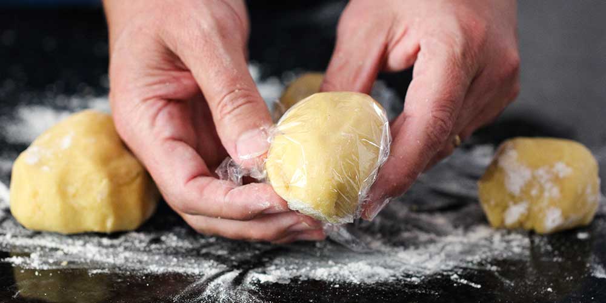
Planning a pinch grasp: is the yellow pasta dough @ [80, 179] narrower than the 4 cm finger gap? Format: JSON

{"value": false}

